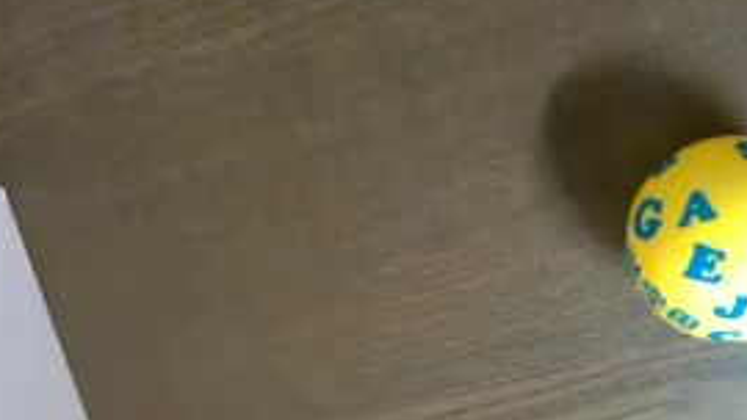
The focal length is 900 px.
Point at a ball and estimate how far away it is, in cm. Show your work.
Location: (737, 241)
Opposite edges: (733, 136), (733, 341)
Size in pixels = 341 - 136 = 205 px
Actual size: about 6.2 cm
Distance = focal length * actual size / size in pixels = 900 * 6.2 / 205 = 27.2 cm
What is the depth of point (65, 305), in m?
0.346
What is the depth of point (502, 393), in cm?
33.9
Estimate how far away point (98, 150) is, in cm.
33.6
